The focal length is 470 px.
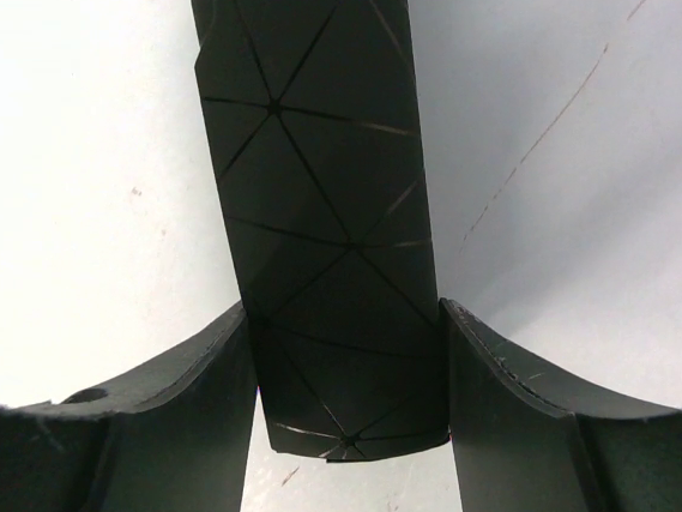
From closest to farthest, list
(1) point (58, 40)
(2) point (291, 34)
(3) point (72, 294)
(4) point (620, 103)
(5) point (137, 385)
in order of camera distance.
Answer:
1. (5) point (137, 385)
2. (2) point (291, 34)
3. (4) point (620, 103)
4. (1) point (58, 40)
5. (3) point (72, 294)

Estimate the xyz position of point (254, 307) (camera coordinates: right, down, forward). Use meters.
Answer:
(-0.024, 0.014, 0.129)

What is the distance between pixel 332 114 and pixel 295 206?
2.5 cm

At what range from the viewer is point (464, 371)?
0.107 metres

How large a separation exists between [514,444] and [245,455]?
0.070 m

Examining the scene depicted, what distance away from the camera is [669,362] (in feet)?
0.481

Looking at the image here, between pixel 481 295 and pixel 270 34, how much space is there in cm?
10.0

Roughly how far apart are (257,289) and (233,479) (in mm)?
48

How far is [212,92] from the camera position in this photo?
0.119 metres

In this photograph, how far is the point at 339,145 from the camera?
0.118 metres

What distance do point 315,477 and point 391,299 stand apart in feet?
0.296

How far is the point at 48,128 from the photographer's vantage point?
164 millimetres

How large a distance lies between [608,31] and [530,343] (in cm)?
9.7

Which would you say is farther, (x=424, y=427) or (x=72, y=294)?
(x=72, y=294)

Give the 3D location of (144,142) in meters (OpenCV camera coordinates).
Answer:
(-0.067, -0.039, 0.160)

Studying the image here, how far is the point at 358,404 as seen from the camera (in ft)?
0.445

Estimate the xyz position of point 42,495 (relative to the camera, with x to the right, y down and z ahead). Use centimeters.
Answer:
(-3.1, 2.5, 4.8)

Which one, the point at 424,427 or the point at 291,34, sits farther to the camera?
the point at 424,427

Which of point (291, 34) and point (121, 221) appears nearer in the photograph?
point (291, 34)

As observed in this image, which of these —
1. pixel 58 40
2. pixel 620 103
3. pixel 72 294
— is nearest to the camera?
pixel 620 103

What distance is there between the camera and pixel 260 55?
0.373ft

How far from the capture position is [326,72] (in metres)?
0.113

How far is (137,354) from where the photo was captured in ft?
0.584
